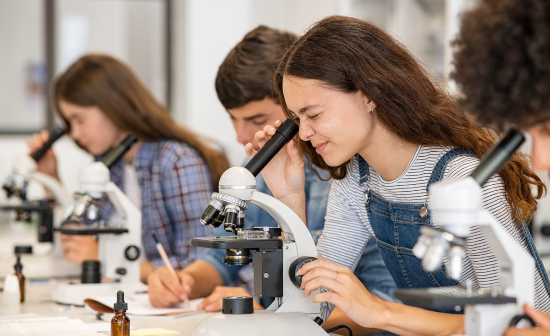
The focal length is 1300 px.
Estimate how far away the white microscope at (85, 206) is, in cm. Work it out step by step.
Edge pixels: (128, 134), (127, 288)
Actual span ≈ 30.5 cm
Apparent span = √((128 − 127)² + (288 − 134)²) = 154 px
Depth = focal length × actual span / apparent span = 1300 × 30.5 / 154 = 257.5 cm
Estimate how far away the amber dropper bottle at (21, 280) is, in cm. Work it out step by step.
Edge pixels: (16, 253), (24, 300)
Actual span ≈ 9.4 cm
Apparent span = √((24 − 16)² + (300 − 253)²) = 48 px
Depth = focal length × actual span / apparent span = 1300 × 9.4 / 48 = 254.6 cm
